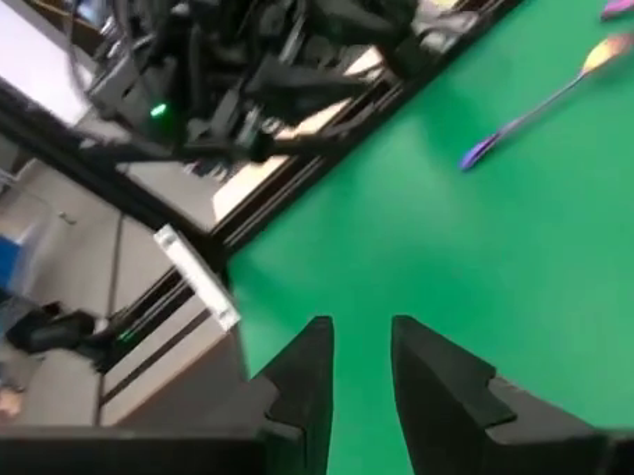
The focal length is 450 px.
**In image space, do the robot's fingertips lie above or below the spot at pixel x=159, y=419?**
Above.

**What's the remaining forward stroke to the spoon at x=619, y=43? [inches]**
Approx. 12.9 in.

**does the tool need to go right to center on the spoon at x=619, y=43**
Yes

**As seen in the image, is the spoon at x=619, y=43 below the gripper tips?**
No.

